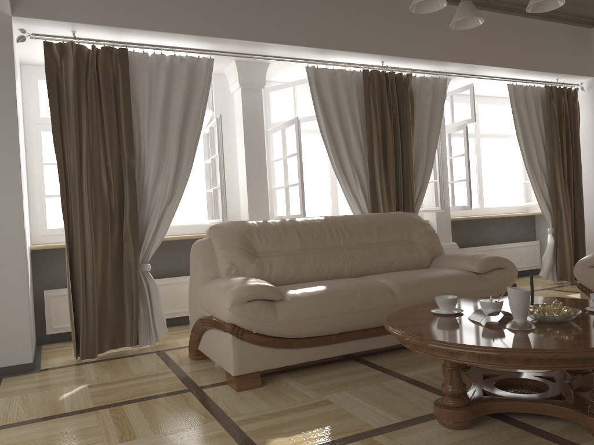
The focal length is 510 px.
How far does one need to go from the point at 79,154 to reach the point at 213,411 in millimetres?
2100

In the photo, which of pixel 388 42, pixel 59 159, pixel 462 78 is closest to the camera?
pixel 59 159

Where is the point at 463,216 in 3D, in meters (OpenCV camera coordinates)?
(1.99, -0.07, 6.15)

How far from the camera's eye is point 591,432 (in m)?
1.91

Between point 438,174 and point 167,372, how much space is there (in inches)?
134

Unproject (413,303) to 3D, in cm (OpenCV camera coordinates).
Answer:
(71, 50, 313)

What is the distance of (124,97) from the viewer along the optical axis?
12.2 ft

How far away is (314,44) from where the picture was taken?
428 centimetres

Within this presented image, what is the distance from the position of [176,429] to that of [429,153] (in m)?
3.68

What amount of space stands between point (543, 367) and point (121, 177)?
9.95 feet

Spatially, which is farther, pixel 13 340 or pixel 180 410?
pixel 13 340

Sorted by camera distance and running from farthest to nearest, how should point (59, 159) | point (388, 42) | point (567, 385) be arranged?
1. point (388, 42)
2. point (59, 159)
3. point (567, 385)

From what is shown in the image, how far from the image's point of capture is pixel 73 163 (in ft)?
11.7

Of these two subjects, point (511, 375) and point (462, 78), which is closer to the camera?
point (511, 375)

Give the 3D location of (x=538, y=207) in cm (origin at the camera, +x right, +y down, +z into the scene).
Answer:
(310, -19, 660)

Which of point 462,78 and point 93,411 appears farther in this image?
point 462,78

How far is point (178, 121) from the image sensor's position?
3.92m

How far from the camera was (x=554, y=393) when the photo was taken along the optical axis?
7.11 feet

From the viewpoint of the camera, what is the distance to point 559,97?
5.72m

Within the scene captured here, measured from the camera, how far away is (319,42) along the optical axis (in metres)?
4.30

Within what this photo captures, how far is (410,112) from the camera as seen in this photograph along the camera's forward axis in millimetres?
4835

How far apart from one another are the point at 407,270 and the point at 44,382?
95.4 inches

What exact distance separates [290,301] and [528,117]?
160 inches
